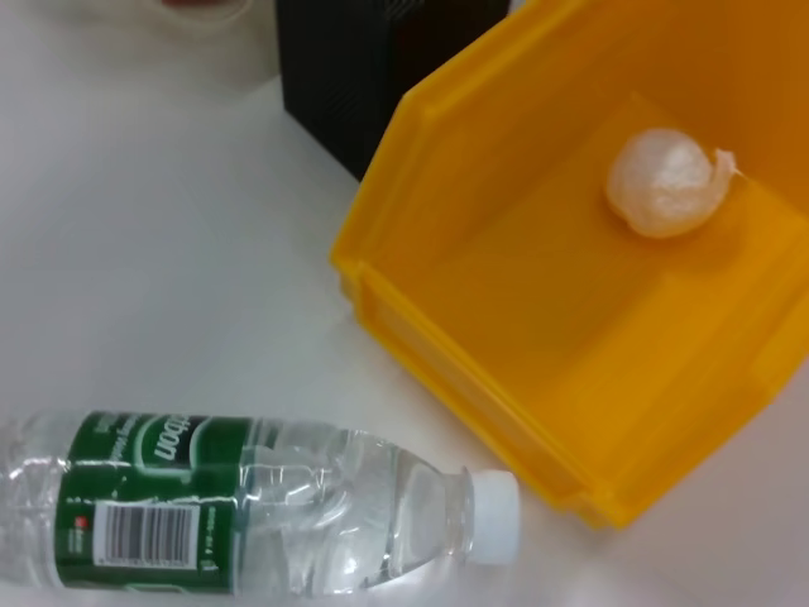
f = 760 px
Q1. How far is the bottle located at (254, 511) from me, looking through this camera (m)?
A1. Looks like 0.253 metres.

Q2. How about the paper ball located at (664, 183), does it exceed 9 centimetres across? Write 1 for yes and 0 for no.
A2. 0

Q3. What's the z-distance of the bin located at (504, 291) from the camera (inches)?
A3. Roughly 13.8 inches from the viewpoint.

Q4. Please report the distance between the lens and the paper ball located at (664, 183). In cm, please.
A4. The depth is 33.6 centimetres.

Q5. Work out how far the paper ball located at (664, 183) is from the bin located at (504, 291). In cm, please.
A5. The distance is about 8.3 centimetres.

